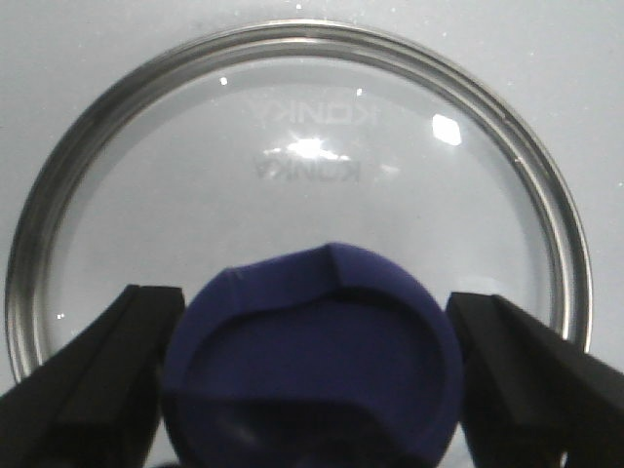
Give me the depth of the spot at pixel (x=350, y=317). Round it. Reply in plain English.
The picture puts the spot at pixel (x=350, y=317) at a depth of 4 inches.
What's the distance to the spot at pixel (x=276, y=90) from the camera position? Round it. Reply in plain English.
The spot at pixel (x=276, y=90) sits 6 inches from the camera.
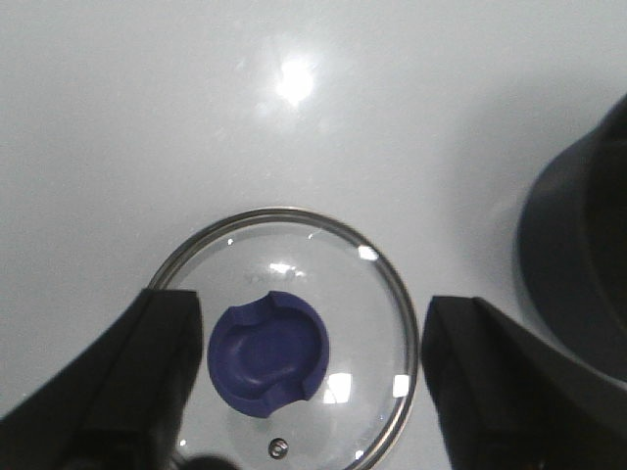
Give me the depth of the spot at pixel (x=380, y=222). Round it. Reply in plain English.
The picture puts the spot at pixel (x=380, y=222) at a depth of 12 inches.
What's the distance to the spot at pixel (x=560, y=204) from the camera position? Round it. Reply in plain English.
The spot at pixel (x=560, y=204) sits 10 inches from the camera.
